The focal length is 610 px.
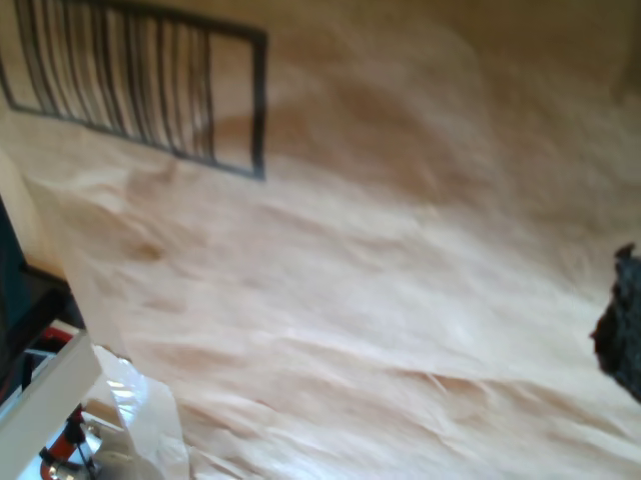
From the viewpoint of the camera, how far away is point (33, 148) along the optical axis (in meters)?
0.178

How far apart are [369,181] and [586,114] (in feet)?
0.148

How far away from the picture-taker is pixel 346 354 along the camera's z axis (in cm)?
22.3

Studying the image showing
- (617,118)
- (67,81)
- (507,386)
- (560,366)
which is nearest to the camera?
(617,118)

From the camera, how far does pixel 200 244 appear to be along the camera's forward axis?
185 mm

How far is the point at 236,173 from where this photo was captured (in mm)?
147

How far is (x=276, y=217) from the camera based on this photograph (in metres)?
0.156

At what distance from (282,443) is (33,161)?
0.600 ft

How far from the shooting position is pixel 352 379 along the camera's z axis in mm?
234

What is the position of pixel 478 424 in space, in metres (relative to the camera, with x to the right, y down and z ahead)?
(0.057, 0.064, 0.217)

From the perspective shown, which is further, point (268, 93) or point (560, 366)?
point (560, 366)

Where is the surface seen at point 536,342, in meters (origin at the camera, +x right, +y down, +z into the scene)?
(0.057, 0.026, 0.161)

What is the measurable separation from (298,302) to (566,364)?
0.261 ft

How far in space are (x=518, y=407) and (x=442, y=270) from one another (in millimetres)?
82

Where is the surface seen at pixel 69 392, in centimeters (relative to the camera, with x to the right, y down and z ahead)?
(-18.9, 11.3, 46.8)

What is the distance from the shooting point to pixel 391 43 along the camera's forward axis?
0.368ft

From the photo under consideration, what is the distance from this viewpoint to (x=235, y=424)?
0.311 meters

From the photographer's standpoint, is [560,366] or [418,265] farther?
[560,366]

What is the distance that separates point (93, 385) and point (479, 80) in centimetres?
49.3

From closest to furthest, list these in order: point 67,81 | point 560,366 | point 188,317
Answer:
point 67,81 < point 560,366 < point 188,317

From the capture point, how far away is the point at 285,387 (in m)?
0.262

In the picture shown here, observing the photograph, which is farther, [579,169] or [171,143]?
[171,143]

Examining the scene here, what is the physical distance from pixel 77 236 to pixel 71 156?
0.058 m
